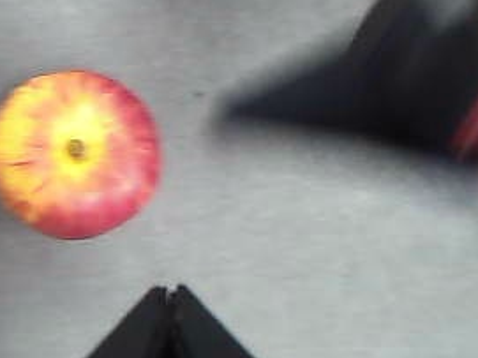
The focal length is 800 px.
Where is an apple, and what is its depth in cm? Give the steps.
Location: (71, 140)
Edges: (65, 73), (81, 236)
Apparent size = √((81 − 65)² + (236 − 73)²) = 164 px
Physical size ≈ 6.8 cm
Distance = focal length × physical size ÷ apparent size = 800 × 6.8 ÷ 164 = 33.2 cm
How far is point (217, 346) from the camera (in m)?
0.106
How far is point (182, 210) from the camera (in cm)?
40.1
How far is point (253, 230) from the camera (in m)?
0.408
